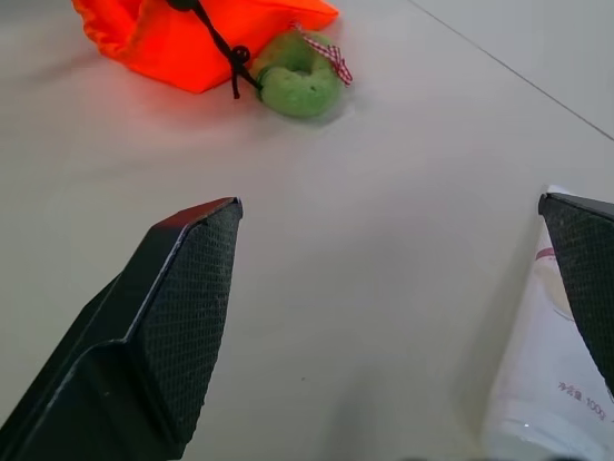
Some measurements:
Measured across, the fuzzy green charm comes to 5.3 cm.
